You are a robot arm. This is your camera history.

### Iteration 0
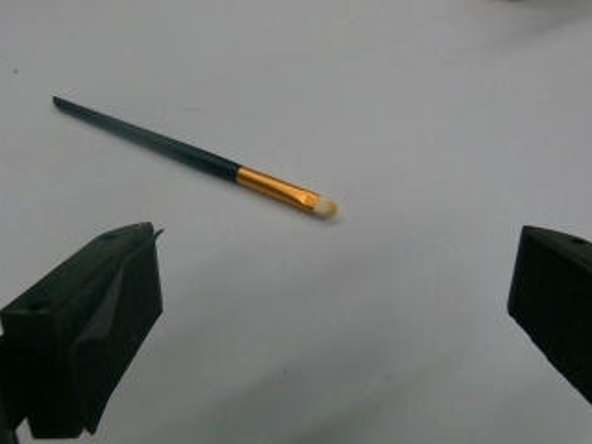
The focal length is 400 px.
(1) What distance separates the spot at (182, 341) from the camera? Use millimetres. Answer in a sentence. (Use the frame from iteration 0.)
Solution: Along the camera's viewing axis, the spot at (182, 341) is 133 mm out.
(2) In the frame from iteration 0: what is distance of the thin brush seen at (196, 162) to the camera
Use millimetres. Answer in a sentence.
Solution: The thin brush seen at (196, 162) sits 175 mm from the camera.

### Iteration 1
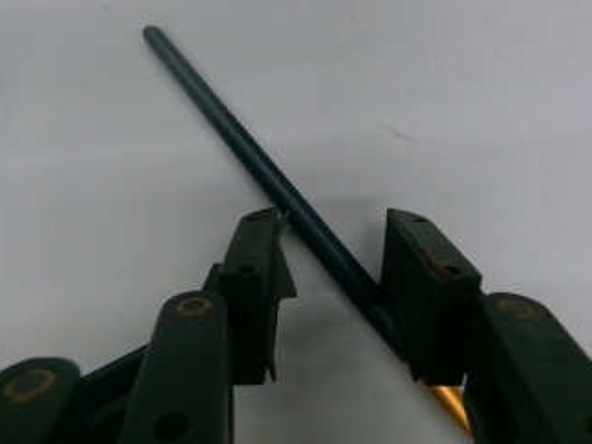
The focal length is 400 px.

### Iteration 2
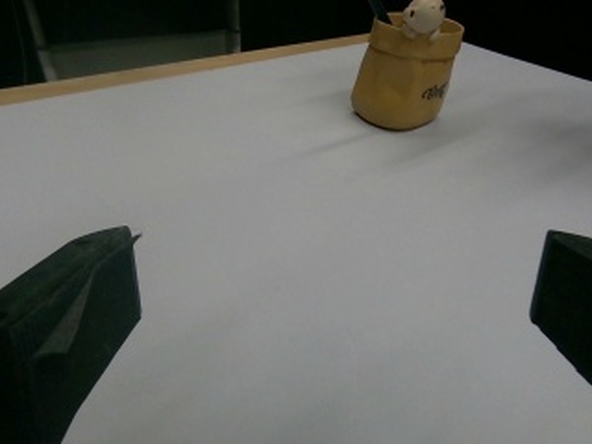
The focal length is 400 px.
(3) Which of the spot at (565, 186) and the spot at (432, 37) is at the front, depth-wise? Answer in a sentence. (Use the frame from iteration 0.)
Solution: Measured from the camera, the closer of the spot at (565, 186) and the spot at (432, 37) is the spot at (565, 186).
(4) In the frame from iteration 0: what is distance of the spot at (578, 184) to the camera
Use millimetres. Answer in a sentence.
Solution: The spot at (578, 184) has a depth from the camera of 174 mm.
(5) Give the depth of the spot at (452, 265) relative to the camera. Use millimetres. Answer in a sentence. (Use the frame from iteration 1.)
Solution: Seen from the camera, the spot at (452, 265) lies at a depth of 70 mm.
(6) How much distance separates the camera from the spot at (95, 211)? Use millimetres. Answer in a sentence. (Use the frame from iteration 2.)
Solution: From the lens, the spot at (95, 211) is about 232 mm away.
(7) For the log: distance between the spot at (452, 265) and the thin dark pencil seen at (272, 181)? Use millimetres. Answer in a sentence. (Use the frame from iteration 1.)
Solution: The distance separating the spot at (452, 265) and the thin dark pencil seen at (272, 181) is roughly 53 mm.
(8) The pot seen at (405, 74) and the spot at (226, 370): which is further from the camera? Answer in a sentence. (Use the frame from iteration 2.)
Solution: Of the pot seen at (405, 74) and the spot at (226, 370), the camera is farther from the pot seen at (405, 74).
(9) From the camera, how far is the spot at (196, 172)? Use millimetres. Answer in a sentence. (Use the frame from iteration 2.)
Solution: The camera is separated from the spot at (196, 172) by 273 mm.
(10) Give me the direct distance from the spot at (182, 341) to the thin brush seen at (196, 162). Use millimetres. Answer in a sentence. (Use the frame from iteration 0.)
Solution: Taking depth into account, the spot at (182, 341) and the thin brush seen at (196, 162) are 79 mm apart.
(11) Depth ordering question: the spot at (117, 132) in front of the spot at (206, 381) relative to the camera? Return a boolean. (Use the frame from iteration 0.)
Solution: false
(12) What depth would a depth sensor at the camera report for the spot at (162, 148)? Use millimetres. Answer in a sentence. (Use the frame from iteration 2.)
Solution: Along the camera's viewing axis, the spot at (162, 148) is 295 mm out.
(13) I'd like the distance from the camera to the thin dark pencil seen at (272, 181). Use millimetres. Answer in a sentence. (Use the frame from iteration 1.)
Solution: The estimated depth of the thin dark pencil seen at (272, 181) from the camera is 107 mm.
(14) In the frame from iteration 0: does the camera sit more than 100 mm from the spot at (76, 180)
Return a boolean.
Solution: true
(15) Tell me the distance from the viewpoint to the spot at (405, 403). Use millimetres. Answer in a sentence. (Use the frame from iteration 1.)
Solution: The image puts the spot at (405, 403) at a depth of 111 mm.
